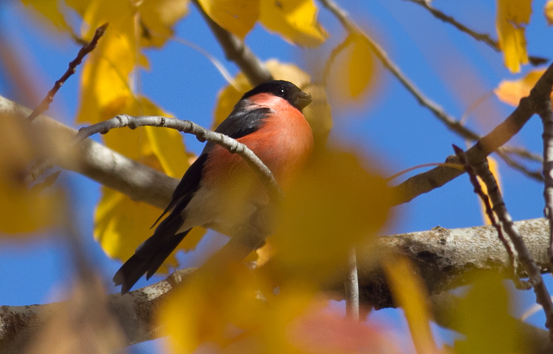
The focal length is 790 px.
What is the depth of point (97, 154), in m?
0.510
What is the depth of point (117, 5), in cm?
36.4
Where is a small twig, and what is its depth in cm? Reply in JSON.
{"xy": [198, 134], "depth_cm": 38.5}
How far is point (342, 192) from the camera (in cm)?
24.3
